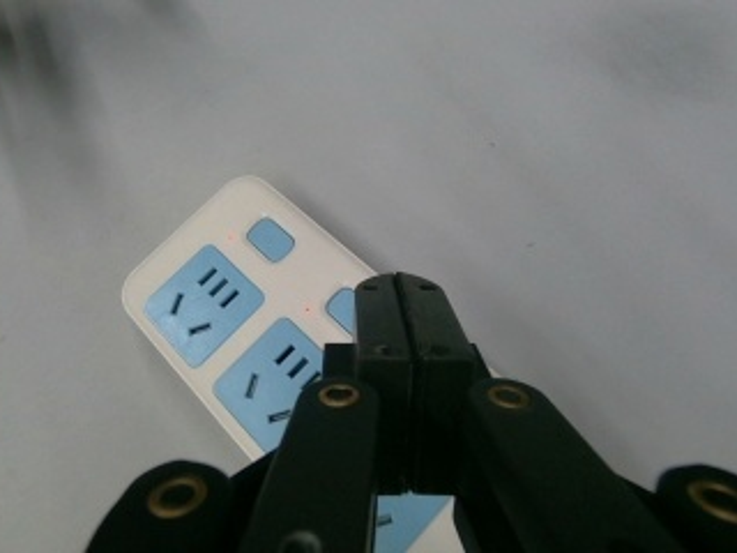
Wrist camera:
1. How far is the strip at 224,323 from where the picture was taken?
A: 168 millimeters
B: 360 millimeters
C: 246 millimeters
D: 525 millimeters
A: 168 millimeters
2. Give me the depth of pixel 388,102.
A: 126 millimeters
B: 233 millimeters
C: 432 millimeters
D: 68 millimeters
B: 233 millimeters
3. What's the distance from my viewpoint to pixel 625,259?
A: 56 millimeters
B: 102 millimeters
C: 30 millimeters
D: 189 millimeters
D: 189 millimeters
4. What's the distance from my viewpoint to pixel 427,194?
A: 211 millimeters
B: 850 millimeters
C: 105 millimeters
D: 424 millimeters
A: 211 millimeters
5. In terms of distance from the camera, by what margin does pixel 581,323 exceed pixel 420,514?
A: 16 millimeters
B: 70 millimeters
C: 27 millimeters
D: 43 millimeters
D: 43 millimeters
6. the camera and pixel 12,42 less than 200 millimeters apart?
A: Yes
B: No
B: No
